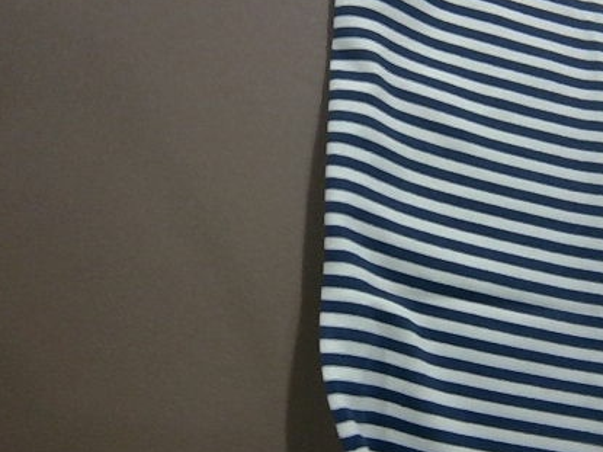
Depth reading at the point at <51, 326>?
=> 0.173 meters
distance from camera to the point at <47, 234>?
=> 0.176 meters
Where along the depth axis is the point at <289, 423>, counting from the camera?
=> 0.178 meters
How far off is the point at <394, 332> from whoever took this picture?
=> 0.183 meters
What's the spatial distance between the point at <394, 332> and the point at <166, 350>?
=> 0.060 meters
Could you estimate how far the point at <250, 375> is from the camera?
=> 0.178 meters
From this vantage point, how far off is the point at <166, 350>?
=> 0.176 meters
